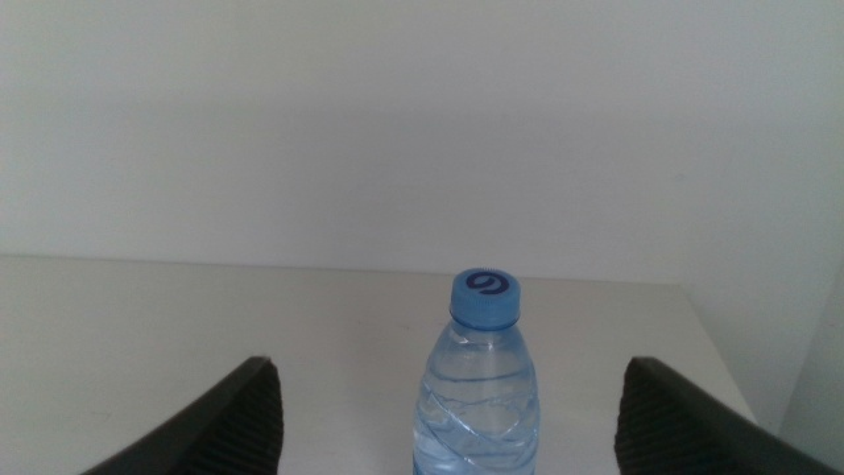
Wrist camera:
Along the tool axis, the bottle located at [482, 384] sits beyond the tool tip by 0.125 m.
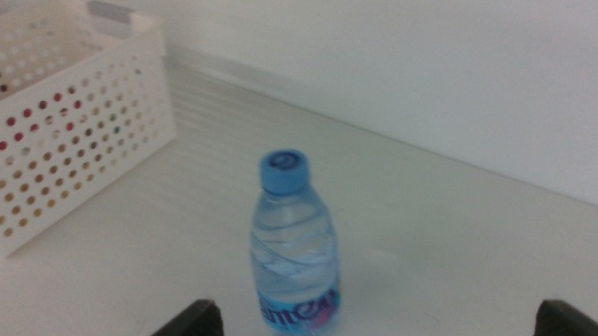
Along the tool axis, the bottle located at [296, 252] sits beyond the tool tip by 0.210 m.
